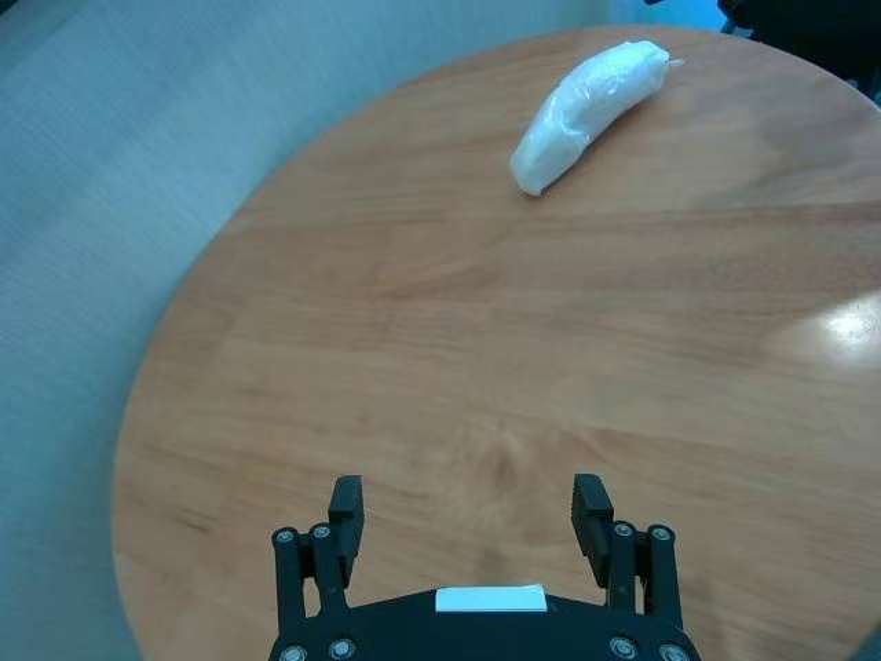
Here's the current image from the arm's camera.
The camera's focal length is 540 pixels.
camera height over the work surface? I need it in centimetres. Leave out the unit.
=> 27.3
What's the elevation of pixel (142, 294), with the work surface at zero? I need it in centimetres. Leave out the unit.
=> 1.9
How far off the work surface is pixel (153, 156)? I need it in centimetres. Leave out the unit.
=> 9.6
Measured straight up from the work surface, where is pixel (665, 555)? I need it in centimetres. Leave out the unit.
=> 12.3
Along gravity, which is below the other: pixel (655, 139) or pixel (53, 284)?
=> pixel (655, 139)
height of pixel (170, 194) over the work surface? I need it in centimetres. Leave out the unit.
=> 6.2
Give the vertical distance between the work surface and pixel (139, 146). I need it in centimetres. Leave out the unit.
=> 11.0
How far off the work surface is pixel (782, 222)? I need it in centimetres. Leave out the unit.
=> 0.0
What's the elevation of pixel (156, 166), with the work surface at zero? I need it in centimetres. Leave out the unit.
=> 8.8
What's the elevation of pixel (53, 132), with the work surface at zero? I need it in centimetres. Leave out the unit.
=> 16.4
